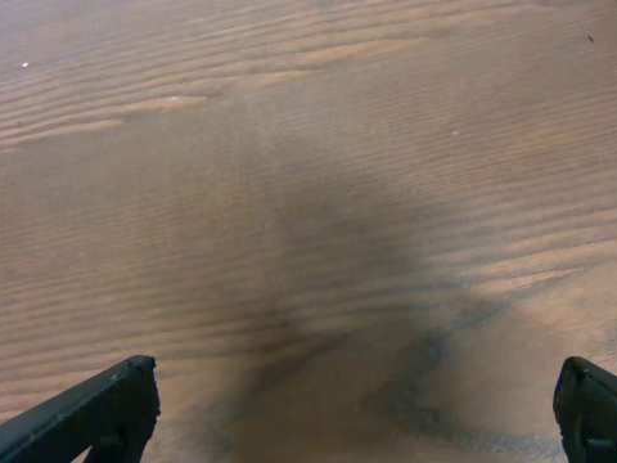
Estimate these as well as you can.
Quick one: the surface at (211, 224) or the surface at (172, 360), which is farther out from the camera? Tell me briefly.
It would be the surface at (211, 224).

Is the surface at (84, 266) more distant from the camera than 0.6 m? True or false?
False

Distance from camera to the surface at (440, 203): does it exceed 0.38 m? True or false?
False

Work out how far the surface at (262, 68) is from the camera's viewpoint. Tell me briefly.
It's about 0.30 m away.

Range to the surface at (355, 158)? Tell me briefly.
I'd estimate 0.24 m.

